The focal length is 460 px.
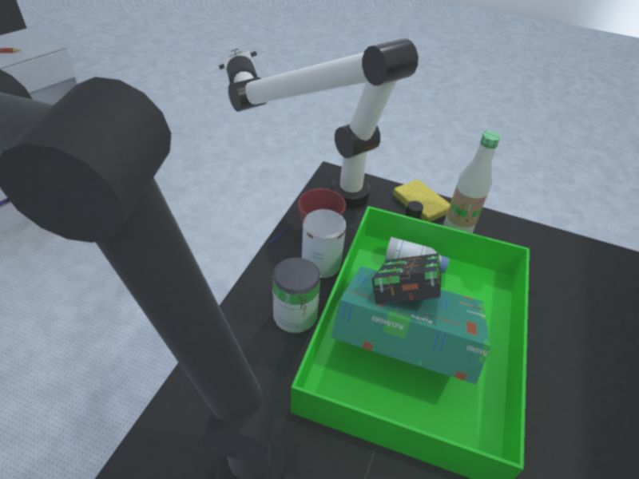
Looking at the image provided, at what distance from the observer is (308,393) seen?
0.614 metres

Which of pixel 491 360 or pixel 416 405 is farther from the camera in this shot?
pixel 491 360

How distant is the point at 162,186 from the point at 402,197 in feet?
5.512

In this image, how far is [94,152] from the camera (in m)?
0.241

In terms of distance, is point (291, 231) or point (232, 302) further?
point (291, 231)

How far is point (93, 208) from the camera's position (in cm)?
25.6

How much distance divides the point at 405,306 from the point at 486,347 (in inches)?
4.87

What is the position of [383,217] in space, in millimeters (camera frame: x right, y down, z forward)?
(122, -42, 893)

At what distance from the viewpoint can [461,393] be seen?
70.5 cm

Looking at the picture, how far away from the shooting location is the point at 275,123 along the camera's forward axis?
2850 millimetres

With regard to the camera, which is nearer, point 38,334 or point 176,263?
point 176,263

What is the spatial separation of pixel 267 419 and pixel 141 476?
250 millimetres

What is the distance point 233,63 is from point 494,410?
91.5 cm

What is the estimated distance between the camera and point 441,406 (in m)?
0.687

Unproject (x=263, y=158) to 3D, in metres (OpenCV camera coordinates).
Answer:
(-0.313, -0.450, 2.582)

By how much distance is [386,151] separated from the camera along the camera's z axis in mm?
2700

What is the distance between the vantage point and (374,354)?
74.5 cm

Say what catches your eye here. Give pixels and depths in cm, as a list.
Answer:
- sponge (424, 195): 100.5 cm
- box (416, 329): 63.7 cm
- can (323, 240): 78.2 cm
